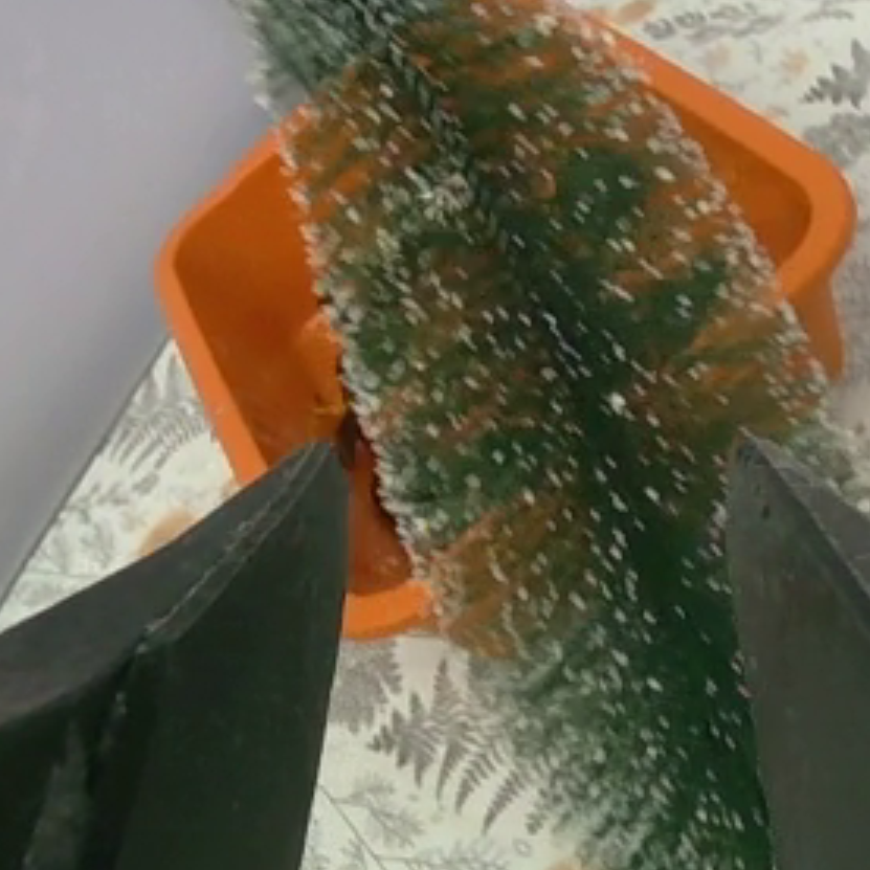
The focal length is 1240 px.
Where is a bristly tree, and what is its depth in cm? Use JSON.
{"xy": [563, 321], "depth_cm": 27.0}
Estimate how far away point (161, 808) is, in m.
0.077
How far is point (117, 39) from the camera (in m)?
0.931
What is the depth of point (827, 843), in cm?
9.5
